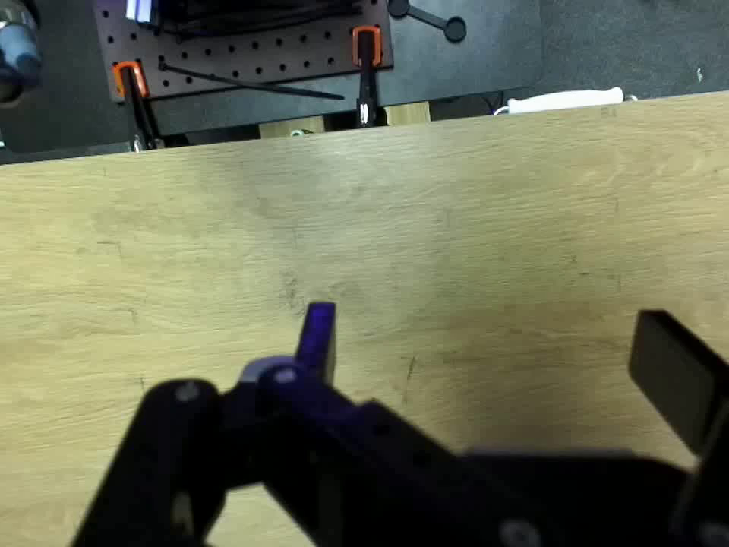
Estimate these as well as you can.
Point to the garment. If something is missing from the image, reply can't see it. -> can't see it
How far back from the lens is the spot at pixel (x=643, y=432)? -> I'd say 47.6 centimetres.
Which is nearest the camera out of the tabletop @ (x=182, y=259) and the spot at pixel (x=288, y=392)? If something is missing from the image, reply can't see it. -> The spot at pixel (x=288, y=392) is closest.
